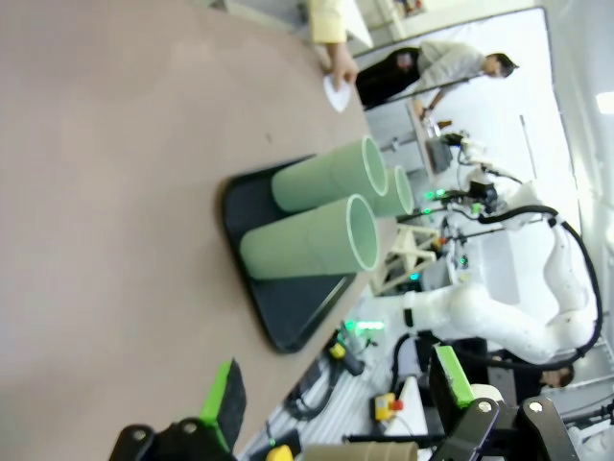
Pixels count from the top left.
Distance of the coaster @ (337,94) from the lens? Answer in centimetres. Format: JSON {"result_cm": 86.5}
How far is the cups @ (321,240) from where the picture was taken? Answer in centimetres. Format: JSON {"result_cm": 37.3}
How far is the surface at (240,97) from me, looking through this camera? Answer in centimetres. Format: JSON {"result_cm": 50.5}
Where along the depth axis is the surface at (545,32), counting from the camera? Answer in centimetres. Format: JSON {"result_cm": 213.2}
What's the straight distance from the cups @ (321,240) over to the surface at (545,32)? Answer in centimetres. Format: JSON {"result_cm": 322.5}
